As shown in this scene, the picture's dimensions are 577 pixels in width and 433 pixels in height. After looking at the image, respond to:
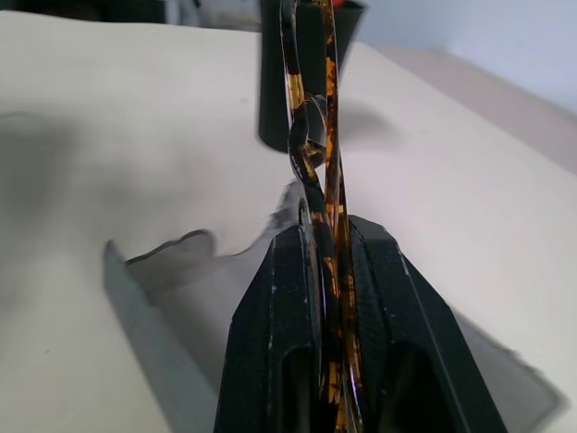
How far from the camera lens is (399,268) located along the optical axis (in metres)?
0.069

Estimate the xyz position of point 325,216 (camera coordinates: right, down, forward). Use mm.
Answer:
(8, 0, 77)

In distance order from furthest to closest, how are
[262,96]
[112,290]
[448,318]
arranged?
1. [262,96]
2. [112,290]
3. [448,318]

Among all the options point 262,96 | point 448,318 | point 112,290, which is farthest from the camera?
point 262,96

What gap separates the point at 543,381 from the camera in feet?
0.504

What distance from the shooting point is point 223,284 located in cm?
18.5

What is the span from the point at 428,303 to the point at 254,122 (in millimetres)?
300

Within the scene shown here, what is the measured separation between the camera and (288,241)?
3.02 inches

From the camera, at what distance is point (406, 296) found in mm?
64

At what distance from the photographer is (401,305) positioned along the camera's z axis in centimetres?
6.2

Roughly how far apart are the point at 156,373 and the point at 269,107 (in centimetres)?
21.2

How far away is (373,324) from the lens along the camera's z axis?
0.062 m

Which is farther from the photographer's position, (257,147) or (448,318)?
(257,147)

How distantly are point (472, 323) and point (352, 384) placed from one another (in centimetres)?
14.5

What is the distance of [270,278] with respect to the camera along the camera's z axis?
0.069 m

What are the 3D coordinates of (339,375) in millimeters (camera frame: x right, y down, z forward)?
(9, 29, 66)

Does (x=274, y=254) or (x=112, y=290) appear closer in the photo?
(x=274, y=254)

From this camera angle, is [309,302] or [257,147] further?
[257,147]

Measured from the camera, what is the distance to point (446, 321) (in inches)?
2.44

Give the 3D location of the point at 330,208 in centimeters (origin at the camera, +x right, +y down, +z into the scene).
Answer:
(0.9, -0.2, 8.0)

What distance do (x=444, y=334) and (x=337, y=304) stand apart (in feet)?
0.063

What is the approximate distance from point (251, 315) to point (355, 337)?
1.9 cm
